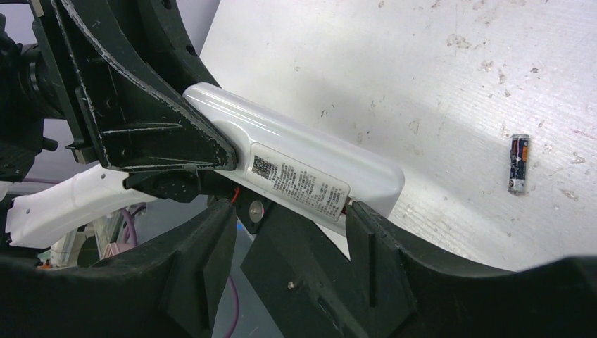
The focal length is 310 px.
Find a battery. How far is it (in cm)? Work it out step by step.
Pixel: (519, 151)
Endpoints: (515, 194), (520, 134)
Size in pixels = √((520 − 515)² + (194 − 134)²) = 60 px
Real size ≈ 4.3 cm
Depth = focal length × real size / size in pixels = 310 × 4.3 / 60 = 22.2 cm
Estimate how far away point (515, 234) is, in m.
0.219
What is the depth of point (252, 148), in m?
0.160
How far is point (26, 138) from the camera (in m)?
0.234
